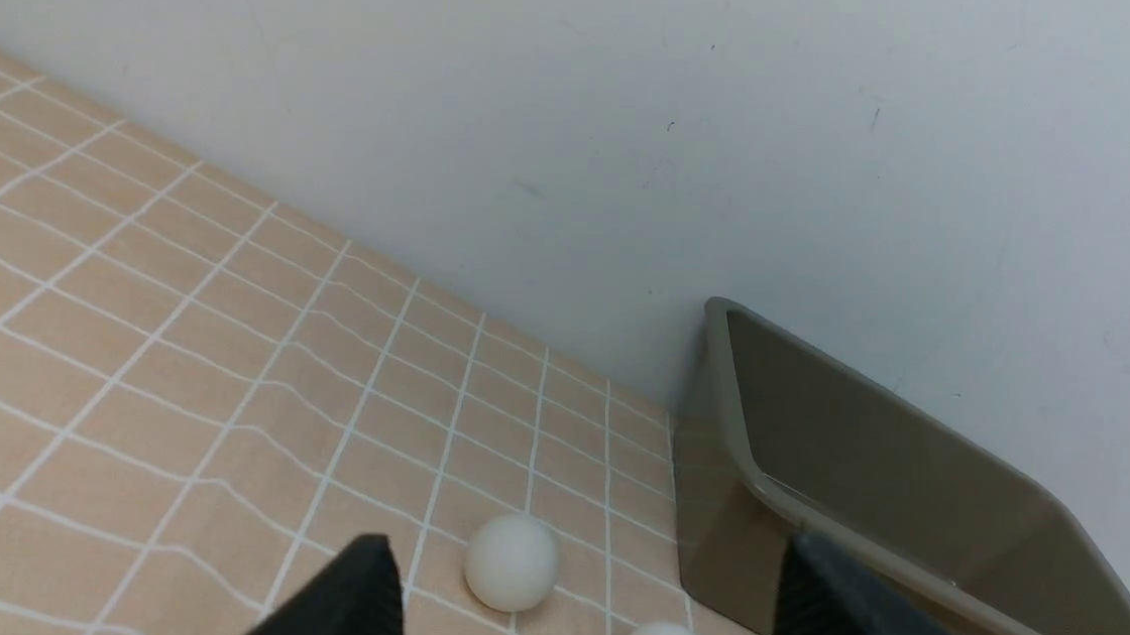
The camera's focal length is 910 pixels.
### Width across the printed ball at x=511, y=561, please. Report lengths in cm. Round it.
4cm.

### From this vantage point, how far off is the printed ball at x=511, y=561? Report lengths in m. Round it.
0.36m.

